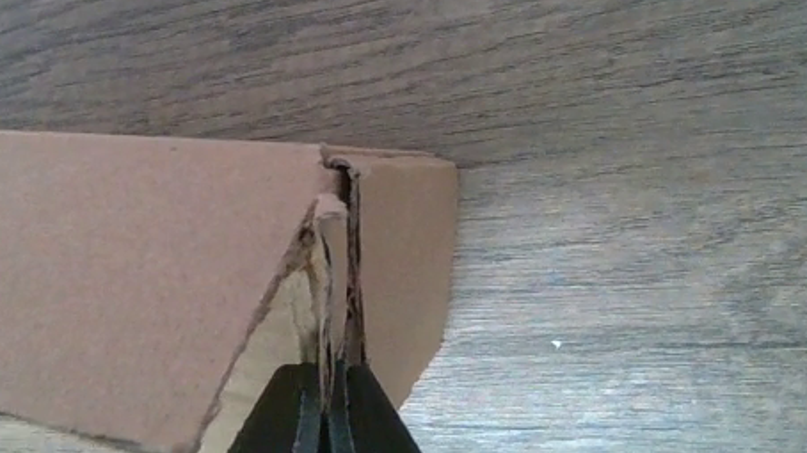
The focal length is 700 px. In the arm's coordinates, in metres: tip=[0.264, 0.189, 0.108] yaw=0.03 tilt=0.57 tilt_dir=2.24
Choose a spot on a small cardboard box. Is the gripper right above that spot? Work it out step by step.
Small cardboard box: at (107, 286)
Going straight down, the gripper lands at: (444, 298)
Gap right in the picture ≈ -0.023 m
Gap up in the picture ≈ 0.018 m
Picture right, in the arm's axes = (cos(yaw), sin(yaw)) = (cos(0.03), sin(0.03)) = (1.000, 0.030)
Picture up, in the arm's axes = (-sin(yaw), cos(yaw)) = (-0.030, 1.000)
Move = gap right * picture right + gap up * picture up = -0.023 * (1.000, 0.030) + 0.018 * (-0.030, 1.000) = (-0.024, 0.017) m
Target = tip + move = (0.264, 0.189) + (-0.024, 0.017) = (0.240, 0.206) m
Length of the move = sqrt((-0.024)^2 + 0.017^2) = 0.029 m
Lined up (within 0.02 m)? 0.029 >= 0.02, so no
